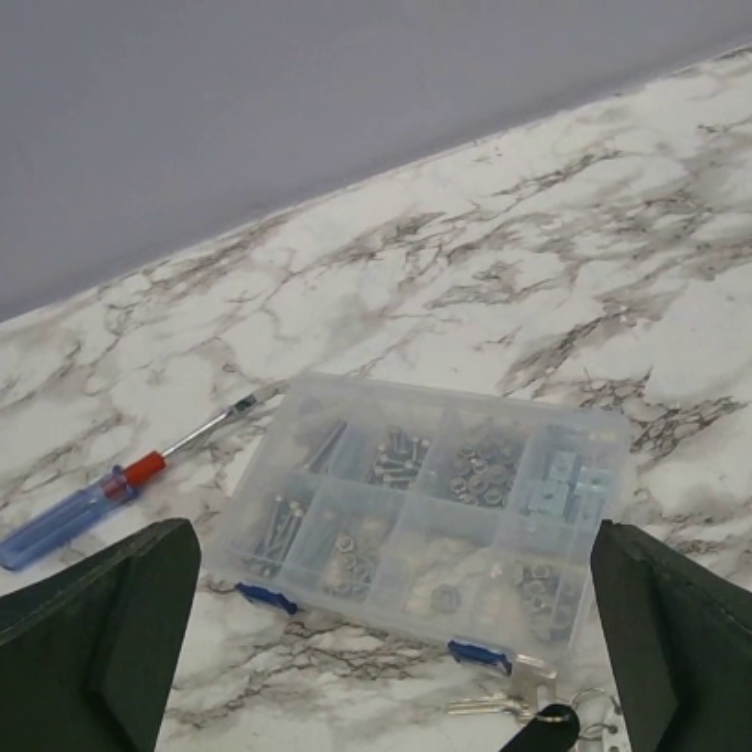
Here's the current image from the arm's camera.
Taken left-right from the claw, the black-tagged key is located 6.3 centimeters to the right.
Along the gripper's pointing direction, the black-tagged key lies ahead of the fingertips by 2.8 centimeters.
